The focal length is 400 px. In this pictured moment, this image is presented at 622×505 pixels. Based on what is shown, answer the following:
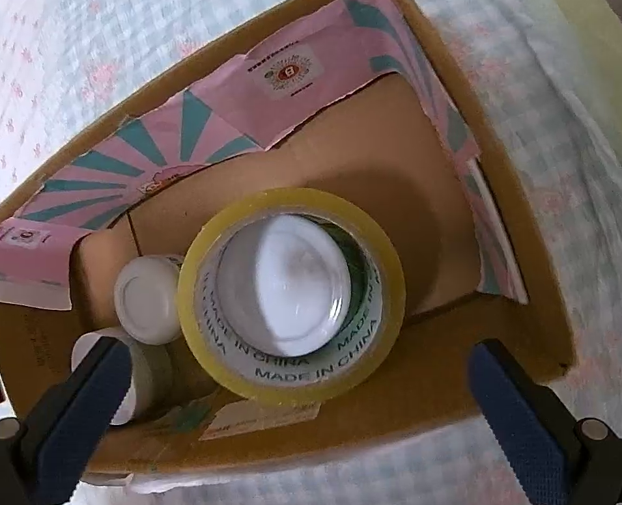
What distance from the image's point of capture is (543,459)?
6.6 cm

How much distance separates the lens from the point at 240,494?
247 millimetres

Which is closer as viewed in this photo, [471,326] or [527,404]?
[527,404]

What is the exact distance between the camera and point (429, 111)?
18.4 centimetres

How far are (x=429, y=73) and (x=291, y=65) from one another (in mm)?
64

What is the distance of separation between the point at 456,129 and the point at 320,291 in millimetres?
88

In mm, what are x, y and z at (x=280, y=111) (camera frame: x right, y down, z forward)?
(-16, -72, 197)

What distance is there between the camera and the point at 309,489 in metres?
0.230

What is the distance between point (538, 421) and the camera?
2.73 inches

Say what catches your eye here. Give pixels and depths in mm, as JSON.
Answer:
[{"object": "tape roll", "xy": [290, 368], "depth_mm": 172}, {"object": "green jar", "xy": [154, 371], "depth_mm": 241}]

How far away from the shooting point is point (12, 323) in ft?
0.720

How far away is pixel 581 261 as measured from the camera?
0.182 m

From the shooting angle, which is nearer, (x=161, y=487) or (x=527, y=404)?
(x=527, y=404)

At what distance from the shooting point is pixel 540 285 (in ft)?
0.375

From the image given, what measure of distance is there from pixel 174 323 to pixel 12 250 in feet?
0.473

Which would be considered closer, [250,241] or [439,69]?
[439,69]

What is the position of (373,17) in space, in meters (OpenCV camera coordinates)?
(0.027, -0.099, 0.148)

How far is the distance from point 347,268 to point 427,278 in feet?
0.198
